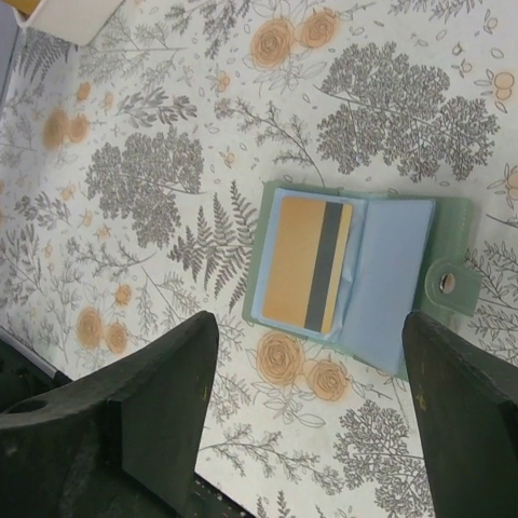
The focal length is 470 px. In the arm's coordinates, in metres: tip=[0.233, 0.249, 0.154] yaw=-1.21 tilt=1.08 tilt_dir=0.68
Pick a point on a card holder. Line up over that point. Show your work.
Card holder: at (395, 275)
Spot straight below the gripper: (439, 319)
Gap right in the image ≈ -0.019 m
Gap up in the image ≈ 0.025 m
Image right, in the arm's axes = (cos(yaw), sin(yaw)) = (cos(-1.21), sin(-1.21)) = (0.353, -0.936)
Image up, in the arm's axes = (-sin(yaw), cos(yaw)) = (0.936, 0.353)
Move = gap right · image right + gap up · image up = -0.019 · (0.353, -0.936) + 0.025 · (0.936, 0.353) = (0.017, 0.027) m
Target = tip + move = (0.233, 0.249) + (0.017, 0.027) = (0.250, 0.276) m
Length of the move = √(0.017² + 0.027²) = 0.032 m
Lined up already (within 0.02 m)? 0.032 ≥ 0.02, so no
